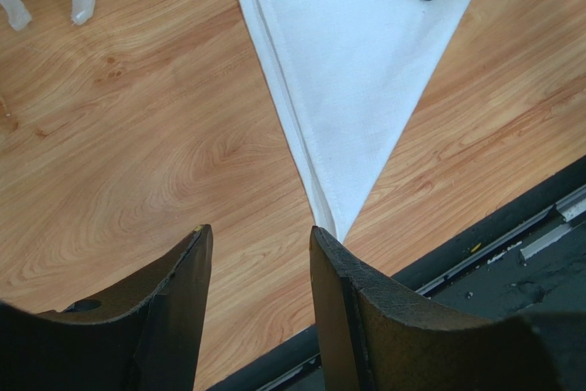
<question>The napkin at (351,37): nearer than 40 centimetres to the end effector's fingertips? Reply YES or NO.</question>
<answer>YES</answer>
